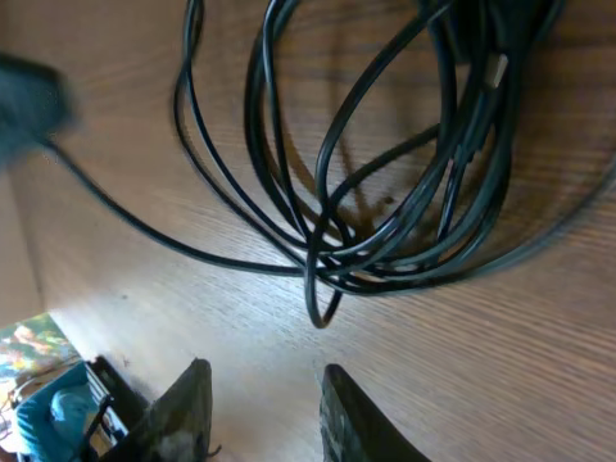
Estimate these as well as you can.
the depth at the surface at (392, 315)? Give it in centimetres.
16.6 centimetres

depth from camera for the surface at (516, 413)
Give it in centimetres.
14.1 centimetres

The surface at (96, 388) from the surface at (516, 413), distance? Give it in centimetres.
51.8 centimetres

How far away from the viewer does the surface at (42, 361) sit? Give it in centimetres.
207.7 centimetres

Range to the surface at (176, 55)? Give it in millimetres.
227 millimetres

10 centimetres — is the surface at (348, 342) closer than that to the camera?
No

